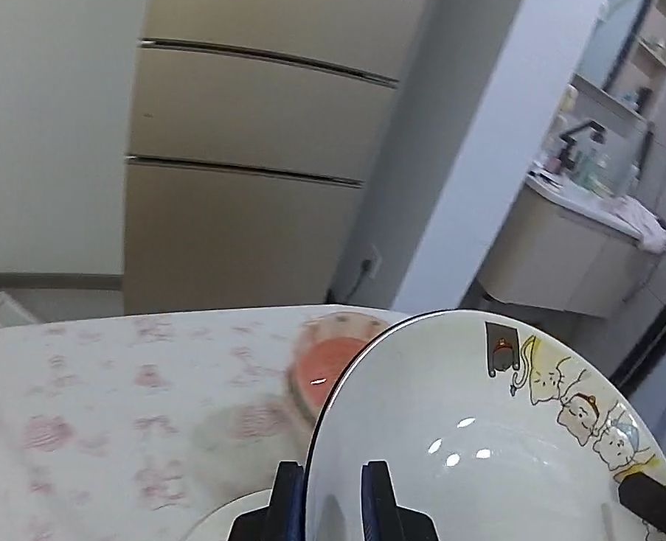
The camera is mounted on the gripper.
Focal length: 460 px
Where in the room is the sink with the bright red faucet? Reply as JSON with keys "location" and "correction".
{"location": "background, upper right", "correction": "the faucet is dark, not bright red"}
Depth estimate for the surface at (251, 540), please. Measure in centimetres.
about 7.8 cm
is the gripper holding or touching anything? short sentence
Its dark fingers appear to be on either side of the rim of a white dish.
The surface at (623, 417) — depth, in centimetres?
about 17.6 cm
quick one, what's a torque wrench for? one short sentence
It tightens bolts or nuts to a set torque.
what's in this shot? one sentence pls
A white dish with cartoon animals on its rim is up close over a table with a pink-patterned white cover, with a reddish round container behind it, a beige panelled cabinet or fridge in the background and a sink area at right.
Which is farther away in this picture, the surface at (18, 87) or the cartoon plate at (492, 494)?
the surface at (18, 87)
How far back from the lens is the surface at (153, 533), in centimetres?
about 27.3 cm
